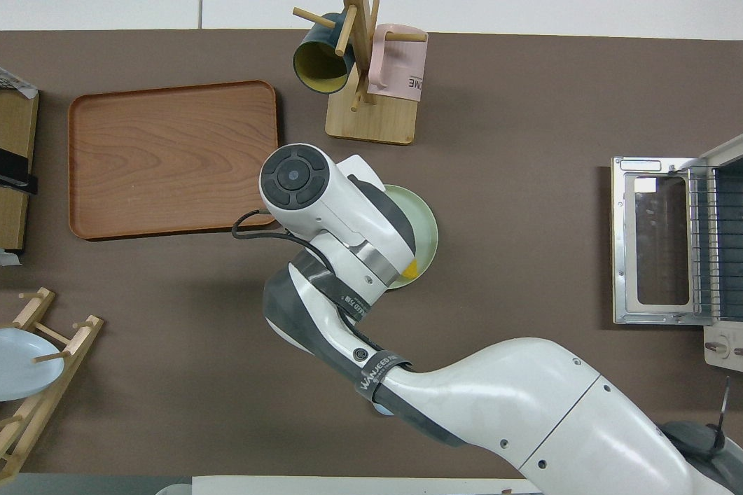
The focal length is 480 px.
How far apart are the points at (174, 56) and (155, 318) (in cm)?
47.8
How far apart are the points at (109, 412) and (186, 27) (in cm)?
69.8
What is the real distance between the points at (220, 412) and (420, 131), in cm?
60.5
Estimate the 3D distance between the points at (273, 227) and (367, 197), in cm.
39.9
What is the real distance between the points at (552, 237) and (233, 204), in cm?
56.9
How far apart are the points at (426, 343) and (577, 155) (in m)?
0.436
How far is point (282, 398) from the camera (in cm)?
83.0
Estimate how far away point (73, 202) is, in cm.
84.9
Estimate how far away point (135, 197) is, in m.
0.850
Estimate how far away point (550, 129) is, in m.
0.877
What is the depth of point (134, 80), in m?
0.880
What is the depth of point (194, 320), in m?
0.838
